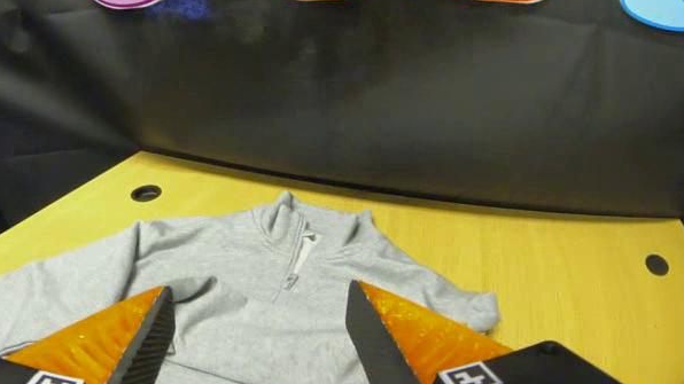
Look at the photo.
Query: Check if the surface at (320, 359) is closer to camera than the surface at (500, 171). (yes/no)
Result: yes
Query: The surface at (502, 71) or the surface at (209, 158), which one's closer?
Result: the surface at (502, 71)
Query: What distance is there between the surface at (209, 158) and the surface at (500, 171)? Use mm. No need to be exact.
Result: 492 mm
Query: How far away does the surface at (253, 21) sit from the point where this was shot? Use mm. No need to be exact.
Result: 447 mm
